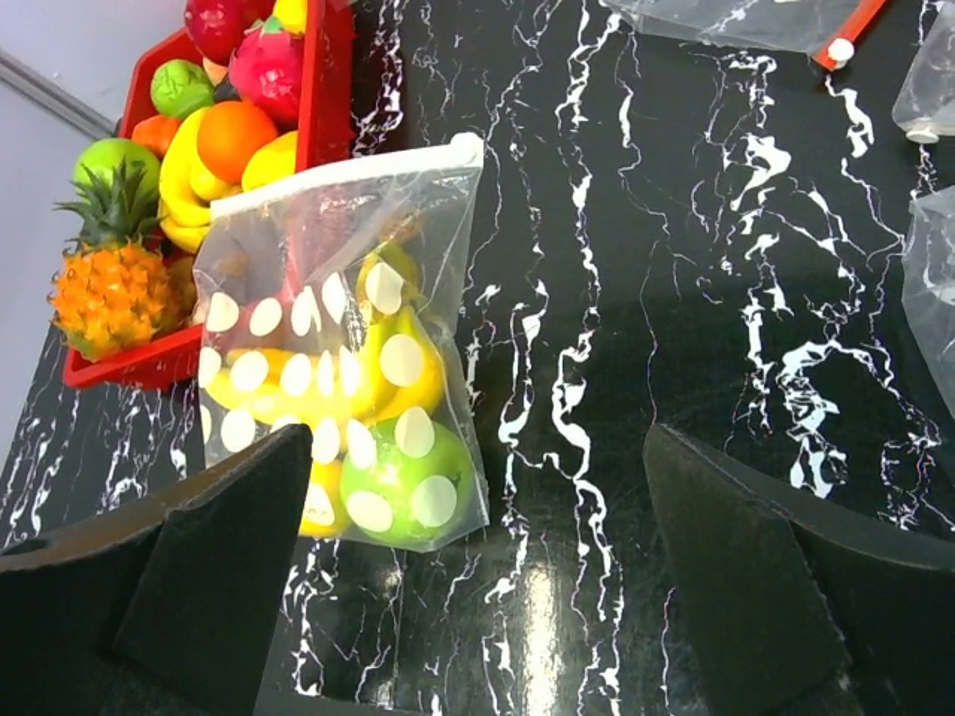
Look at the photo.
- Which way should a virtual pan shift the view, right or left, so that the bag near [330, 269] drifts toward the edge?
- Right
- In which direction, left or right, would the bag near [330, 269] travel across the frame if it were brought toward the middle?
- Right
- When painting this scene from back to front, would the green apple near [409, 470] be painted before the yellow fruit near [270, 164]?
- No
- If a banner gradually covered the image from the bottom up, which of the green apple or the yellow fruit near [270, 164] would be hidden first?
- The green apple
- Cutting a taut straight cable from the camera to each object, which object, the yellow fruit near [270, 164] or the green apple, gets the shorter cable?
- The green apple
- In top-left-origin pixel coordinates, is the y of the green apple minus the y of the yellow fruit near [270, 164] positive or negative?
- Positive
